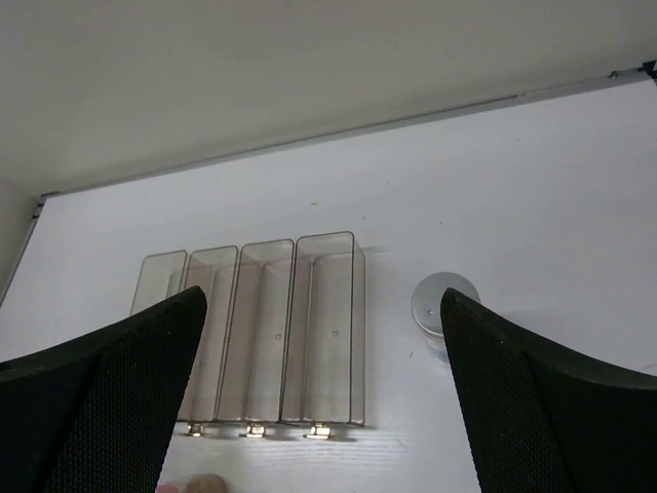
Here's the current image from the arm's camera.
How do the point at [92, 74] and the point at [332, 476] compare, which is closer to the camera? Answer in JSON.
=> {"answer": "point at [332, 476]"}
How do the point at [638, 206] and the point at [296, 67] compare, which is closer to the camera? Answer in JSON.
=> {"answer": "point at [638, 206]"}
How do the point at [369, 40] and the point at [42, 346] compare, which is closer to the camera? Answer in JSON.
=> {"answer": "point at [369, 40]"}
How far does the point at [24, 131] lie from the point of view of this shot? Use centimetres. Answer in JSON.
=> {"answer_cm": 69.7}
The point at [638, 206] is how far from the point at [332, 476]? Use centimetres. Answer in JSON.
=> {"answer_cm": 47.3}
